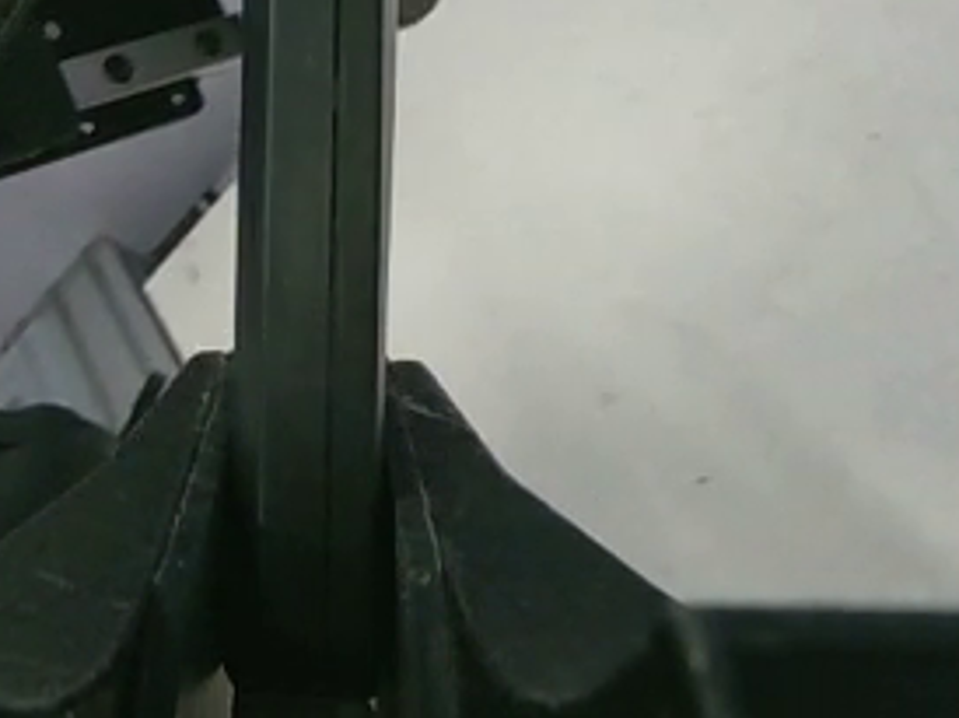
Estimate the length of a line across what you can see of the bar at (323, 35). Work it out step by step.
Physical size ~ 1.2 cm
Endpoints: (251, 34), (395, 37)
Size in pixels = sqrt((395 - 251)**2 + (37 - 34)**2) = 144 px
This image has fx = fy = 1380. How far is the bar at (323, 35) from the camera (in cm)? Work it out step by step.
Depth = focal length * physical size / size in pixels = 1380 * 1.2 / 144 = 11.5 cm
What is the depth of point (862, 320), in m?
0.446
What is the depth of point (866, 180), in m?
0.471
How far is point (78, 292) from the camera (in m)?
0.787
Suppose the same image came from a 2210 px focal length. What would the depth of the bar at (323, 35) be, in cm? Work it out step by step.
Depth = focal length * physical size / size in pixels = 2210 * 1.2 / 144 = 18.4 cm
